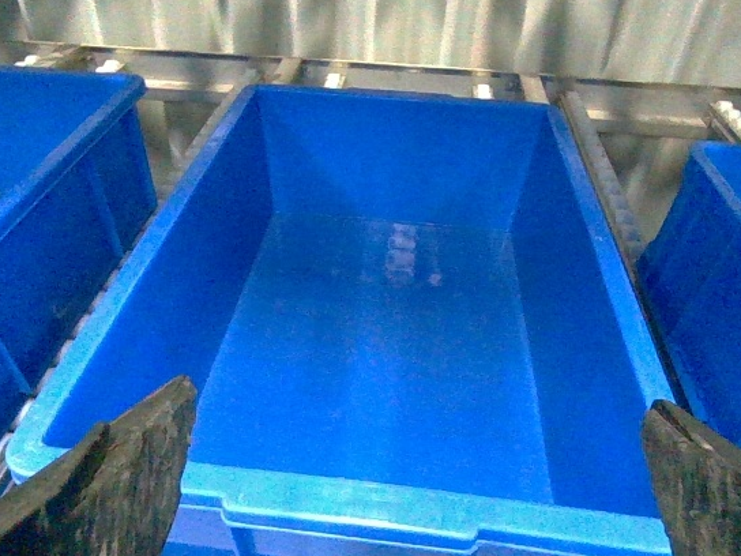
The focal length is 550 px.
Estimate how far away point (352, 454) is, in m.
0.462
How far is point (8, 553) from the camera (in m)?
0.063
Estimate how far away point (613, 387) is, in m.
0.349
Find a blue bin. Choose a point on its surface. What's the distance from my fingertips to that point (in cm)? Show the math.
Where the fingertips would meet: pixel (414, 397), depth: about 10.2 cm
Blue bin: pixel (384, 282), depth: about 63.6 cm
Ahead = object depth - fingertip depth = 63.6 - 10.2 = 53.4 cm
Right of the fingertips: about 1.2 cm
Down from the fingertips: about -2.2 cm
Total distance = sqrt(ahead^2 + right^2 + down^2) = sqrt(53.4^2 + 1.2^2 + (-2.2)^2) = 53.5 cm
